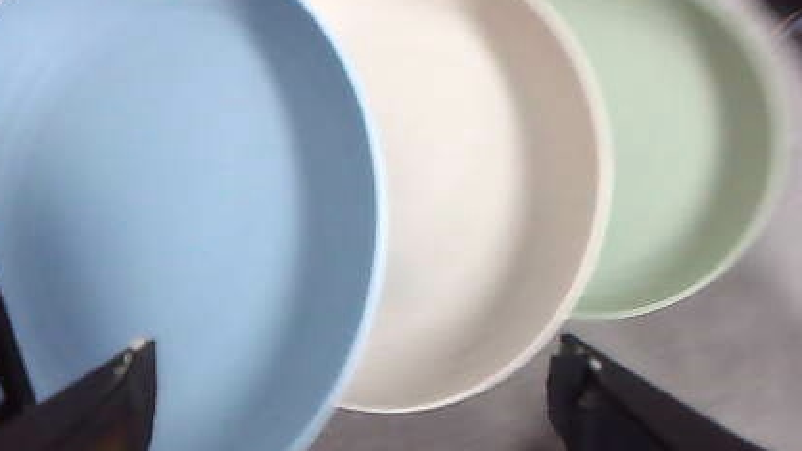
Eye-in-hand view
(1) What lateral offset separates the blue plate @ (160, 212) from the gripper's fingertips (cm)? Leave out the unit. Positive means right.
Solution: -7.1
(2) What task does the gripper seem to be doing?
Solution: It seems to be reaching over some round dishes, perhaps to pick up or place something.
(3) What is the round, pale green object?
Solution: It is a shallow dish with a raised rim, like a plate or bowl.
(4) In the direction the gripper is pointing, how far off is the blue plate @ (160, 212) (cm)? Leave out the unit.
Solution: 18.0
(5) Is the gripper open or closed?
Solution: Open.
